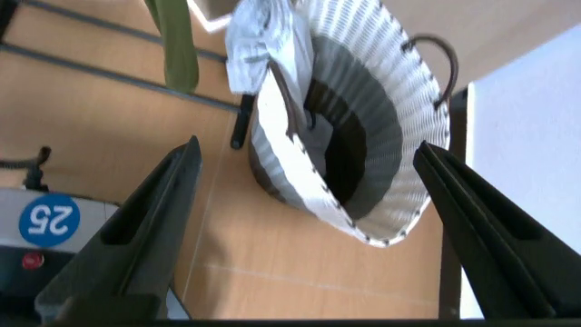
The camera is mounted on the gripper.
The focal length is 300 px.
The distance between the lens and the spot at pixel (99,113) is 83 cm.
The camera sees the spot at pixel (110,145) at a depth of 82 cm.
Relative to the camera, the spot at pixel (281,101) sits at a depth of 47 cm.
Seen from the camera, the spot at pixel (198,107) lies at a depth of 90 cm.
